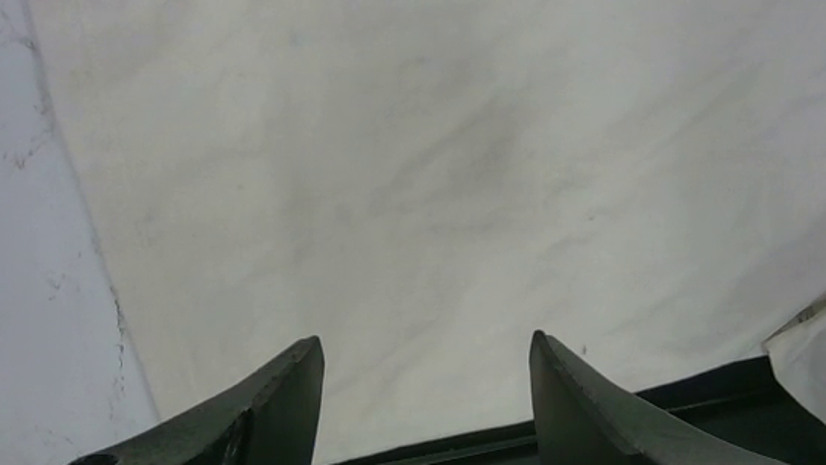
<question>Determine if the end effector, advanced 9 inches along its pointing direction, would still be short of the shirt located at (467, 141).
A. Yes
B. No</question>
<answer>B</answer>
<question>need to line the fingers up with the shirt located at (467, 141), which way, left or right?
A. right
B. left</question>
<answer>A</answer>
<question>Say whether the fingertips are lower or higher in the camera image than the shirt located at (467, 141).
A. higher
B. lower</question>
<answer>B</answer>
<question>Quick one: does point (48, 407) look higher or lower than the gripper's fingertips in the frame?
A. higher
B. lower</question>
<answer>B</answer>
